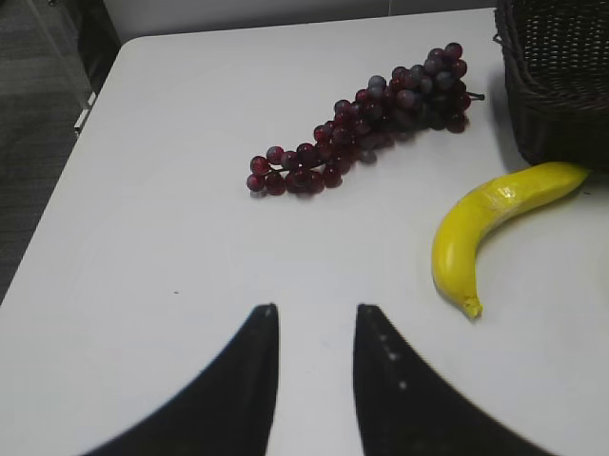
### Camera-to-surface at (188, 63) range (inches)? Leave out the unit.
23.2

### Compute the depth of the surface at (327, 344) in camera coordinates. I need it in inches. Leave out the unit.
13.5

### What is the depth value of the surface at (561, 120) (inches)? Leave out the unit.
13.9

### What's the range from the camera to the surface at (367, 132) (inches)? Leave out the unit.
17.2

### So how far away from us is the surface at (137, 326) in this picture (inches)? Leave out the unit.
14.5

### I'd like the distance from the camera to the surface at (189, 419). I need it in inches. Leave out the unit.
2.7

